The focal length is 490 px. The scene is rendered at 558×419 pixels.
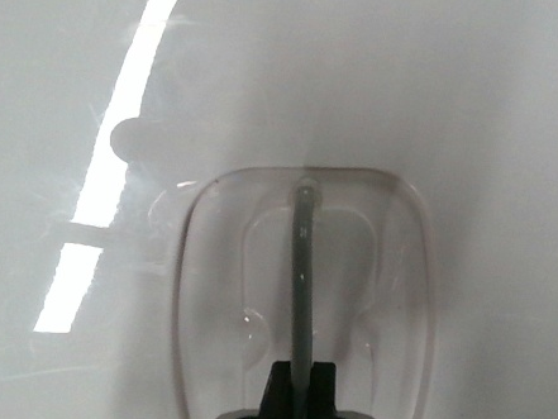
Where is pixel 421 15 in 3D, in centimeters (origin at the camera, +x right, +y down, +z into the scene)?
(6.1, -8.3, 20.3)

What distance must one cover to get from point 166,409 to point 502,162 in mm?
182

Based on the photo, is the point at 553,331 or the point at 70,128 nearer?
the point at 70,128

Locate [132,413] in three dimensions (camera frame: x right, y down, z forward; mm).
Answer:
(-59, 83, 208)

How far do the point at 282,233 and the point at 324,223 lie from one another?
19 millimetres

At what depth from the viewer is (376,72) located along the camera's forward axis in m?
0.21

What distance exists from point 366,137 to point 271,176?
45 millimetres

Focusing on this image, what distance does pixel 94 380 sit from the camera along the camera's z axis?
208mm

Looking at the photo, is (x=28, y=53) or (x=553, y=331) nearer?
(x=28, y=53)

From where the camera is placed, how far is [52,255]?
0.664ft

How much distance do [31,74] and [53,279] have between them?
7.9cm

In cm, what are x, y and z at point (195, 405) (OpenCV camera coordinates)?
(-3.5, 8.3, 21.2)

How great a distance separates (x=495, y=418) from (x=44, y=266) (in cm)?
21.6

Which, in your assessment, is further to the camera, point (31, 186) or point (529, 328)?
point (529, 328)

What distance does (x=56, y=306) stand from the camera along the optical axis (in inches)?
8.06

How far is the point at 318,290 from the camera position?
214 millimetres

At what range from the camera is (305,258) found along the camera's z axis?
0.19m

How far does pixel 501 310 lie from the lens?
0.23 meters

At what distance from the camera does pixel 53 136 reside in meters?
0.20

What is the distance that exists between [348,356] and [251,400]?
0.152 feet

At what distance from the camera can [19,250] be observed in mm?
199
